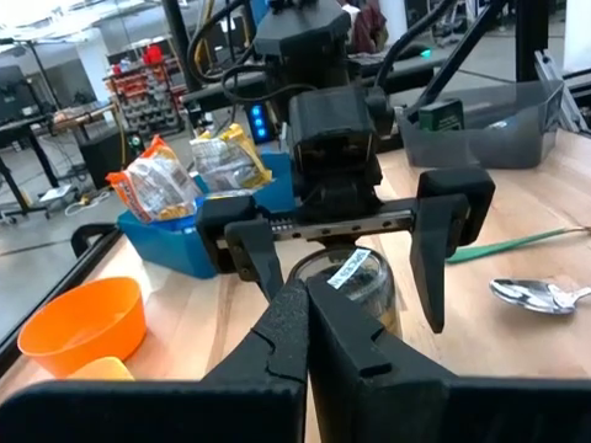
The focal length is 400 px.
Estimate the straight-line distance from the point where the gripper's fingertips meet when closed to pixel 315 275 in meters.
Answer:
0.111

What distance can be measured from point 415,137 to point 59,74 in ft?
16.294

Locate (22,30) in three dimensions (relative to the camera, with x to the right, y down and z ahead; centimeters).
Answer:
(-298.0, -209.6, 412.2)

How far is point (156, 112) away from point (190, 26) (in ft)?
12.336

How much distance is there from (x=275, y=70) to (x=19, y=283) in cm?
318.1

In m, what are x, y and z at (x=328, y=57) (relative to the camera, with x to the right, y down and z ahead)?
(0.021, -0.109, 0.268)

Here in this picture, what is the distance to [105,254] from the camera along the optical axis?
1.983 feet

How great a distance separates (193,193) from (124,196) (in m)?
0.095

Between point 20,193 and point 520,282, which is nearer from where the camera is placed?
point 520,282

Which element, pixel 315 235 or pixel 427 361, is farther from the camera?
pixel 315 235

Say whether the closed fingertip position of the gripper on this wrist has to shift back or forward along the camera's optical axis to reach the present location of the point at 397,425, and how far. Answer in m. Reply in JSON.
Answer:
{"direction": "back", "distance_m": 0.062}

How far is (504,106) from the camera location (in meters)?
0.646

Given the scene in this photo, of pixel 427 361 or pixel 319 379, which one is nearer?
pixel 427 361

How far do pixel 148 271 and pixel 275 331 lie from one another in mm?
490

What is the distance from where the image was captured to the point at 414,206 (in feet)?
0.870

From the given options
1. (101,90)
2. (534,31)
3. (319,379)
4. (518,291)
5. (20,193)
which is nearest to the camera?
(319,379)

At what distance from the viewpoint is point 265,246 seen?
0.244 meters

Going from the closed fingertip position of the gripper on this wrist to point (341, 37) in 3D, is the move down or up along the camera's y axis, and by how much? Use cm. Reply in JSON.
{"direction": "up", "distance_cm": 14.3}

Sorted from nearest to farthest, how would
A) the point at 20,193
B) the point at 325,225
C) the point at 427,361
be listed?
1. the point at 427,361
2. the point at 325,225
3. the point at 20,193

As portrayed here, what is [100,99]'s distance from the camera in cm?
453.2

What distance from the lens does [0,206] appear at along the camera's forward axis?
407.0cm

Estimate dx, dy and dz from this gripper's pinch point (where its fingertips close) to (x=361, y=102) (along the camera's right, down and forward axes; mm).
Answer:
(36, -88, 123)

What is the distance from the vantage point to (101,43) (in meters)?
4.352

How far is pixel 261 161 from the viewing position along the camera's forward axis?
60.2 cm

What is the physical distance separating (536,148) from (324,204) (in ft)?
1.312

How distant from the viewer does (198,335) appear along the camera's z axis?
37.6cm

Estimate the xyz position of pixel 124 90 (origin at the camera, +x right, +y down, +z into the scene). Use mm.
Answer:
(-1985, -1526, 4497)
